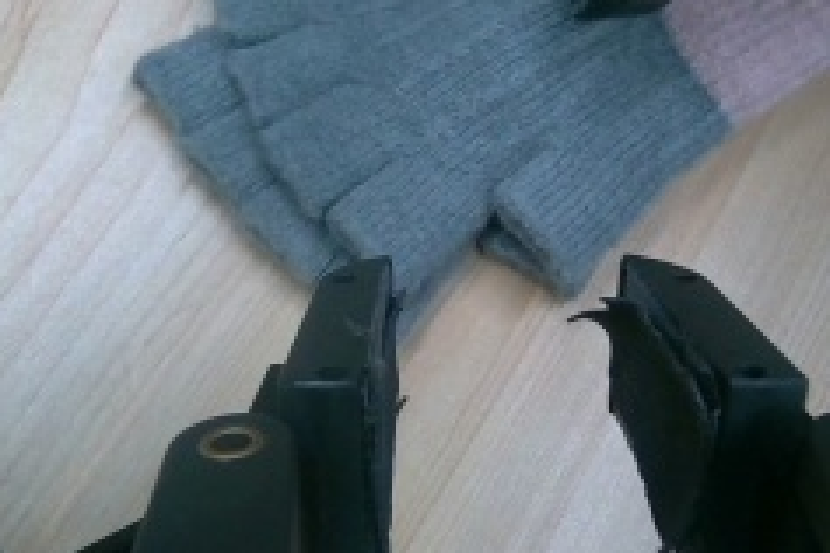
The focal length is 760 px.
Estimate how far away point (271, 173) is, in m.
0.179
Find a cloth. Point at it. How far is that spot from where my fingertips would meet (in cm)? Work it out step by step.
Where the fingertips would meet: pixel (489, 303), depth ≈ 10.8 cm
Cloth: pixel (411, 117), depth ≈ 18.5 cm
Forward = object depth − fingertip depth = 18.5 − 10.8 = 7.7 cm
Right of the fingertips ≈ -1.5 cm
Down from the fingertips ≈ -4.9 cm
Straight-line distance = √(forward² + right² + down²) = √(7.7² + (-1.5)² + (-4.9)²) = 9.2 cm
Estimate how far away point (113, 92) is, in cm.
18.7
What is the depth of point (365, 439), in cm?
8.1
